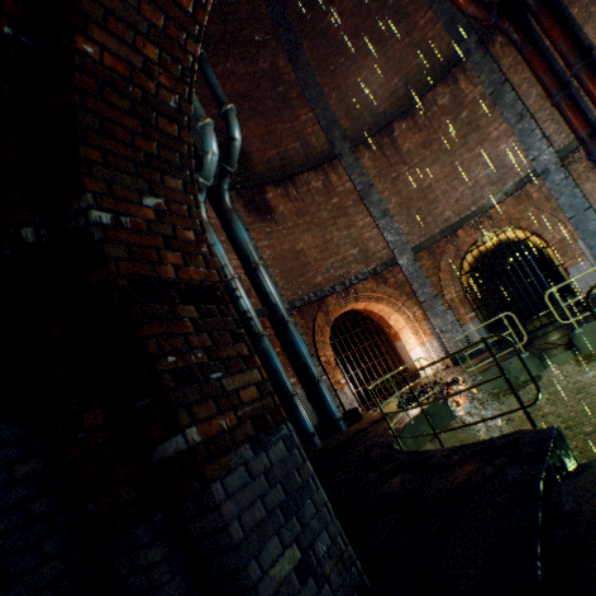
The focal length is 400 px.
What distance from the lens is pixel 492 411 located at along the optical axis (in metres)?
11.1

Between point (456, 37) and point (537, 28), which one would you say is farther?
point (456, 37)

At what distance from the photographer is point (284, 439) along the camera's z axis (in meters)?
2.38

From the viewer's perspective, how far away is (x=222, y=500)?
177cm

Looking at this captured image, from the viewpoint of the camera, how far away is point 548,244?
1394 centimetres

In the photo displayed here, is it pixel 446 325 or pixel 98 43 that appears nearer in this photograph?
pixel 98 43

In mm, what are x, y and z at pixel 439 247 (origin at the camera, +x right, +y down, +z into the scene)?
(5400, -1847, 15456)

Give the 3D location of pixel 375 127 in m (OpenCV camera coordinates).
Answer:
(3.07, -6.64, 16.63)

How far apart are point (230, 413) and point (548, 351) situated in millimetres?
12139

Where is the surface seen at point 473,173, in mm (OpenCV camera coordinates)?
(6406, -4420, 14993)

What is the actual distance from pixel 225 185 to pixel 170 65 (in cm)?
1194

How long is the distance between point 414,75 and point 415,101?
0.97m

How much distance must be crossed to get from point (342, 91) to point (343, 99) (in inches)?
11.5

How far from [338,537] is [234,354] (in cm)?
126

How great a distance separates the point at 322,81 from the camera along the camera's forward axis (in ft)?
55.9

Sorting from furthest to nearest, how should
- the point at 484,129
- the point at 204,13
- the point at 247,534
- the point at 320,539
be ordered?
the point at 484,129 → the point at 204,13 → the point at 320,539 → the point at 247,534

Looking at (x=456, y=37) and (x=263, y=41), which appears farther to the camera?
(x=263, y=41)

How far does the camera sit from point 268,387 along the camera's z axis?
8.39 ft

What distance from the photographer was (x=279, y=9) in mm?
16202

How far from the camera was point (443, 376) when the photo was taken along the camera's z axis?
1404cm

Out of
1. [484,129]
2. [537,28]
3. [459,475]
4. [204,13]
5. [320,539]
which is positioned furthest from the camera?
[484,129]

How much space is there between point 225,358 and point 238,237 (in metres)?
11.9

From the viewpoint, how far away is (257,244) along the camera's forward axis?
48.6ft
